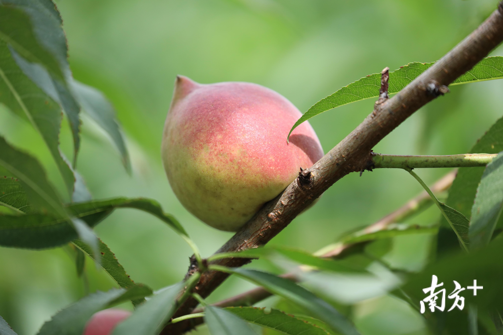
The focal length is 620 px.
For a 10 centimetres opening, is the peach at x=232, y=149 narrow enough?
Yep
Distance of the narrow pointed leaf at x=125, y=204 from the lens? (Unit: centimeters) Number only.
21.2
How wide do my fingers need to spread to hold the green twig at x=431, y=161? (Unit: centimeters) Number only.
0.4
